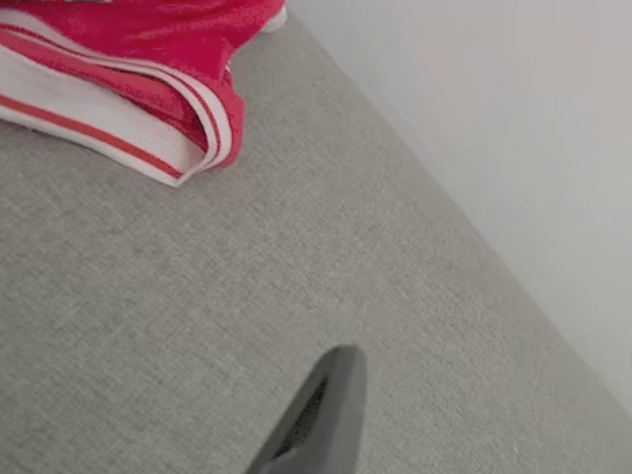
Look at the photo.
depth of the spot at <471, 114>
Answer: About 57.4 centimetres.
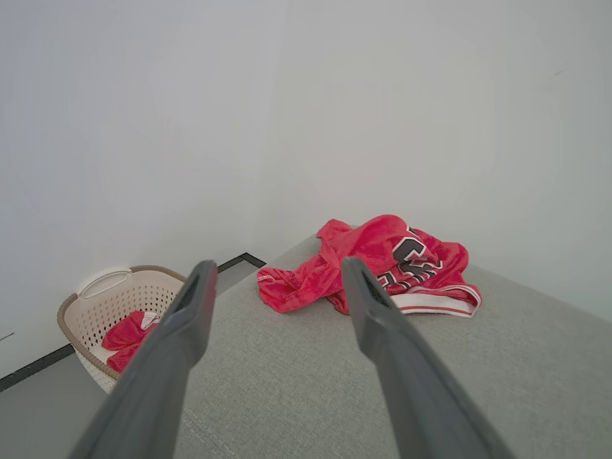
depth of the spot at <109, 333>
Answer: About 66.2 centimetres.
